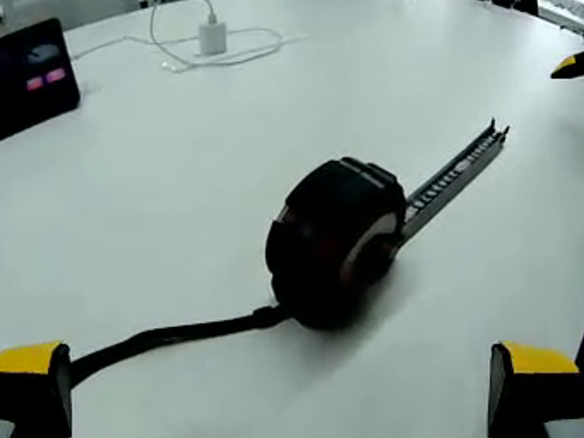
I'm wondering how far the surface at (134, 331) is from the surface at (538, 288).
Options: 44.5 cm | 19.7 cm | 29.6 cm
29.6 cm
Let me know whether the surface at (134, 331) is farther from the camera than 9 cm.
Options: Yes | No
Yes
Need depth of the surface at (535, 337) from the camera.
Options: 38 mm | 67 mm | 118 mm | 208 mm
208 mm
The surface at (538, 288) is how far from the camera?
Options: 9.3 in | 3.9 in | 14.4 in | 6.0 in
9.3 in
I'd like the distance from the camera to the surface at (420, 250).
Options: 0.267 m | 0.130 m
0.267 m
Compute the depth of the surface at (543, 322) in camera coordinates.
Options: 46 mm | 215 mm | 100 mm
215 mm
